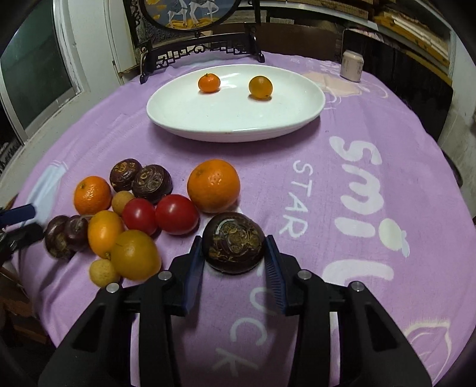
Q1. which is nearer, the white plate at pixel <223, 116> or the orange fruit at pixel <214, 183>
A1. the orange fruit

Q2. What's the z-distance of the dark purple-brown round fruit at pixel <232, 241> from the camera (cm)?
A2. 10.5 cm

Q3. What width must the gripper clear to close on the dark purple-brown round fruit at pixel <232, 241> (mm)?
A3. 38 mm

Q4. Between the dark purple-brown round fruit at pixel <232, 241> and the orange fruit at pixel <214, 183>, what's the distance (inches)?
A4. 1.6 in

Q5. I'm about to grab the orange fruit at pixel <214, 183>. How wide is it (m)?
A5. 0.038 m

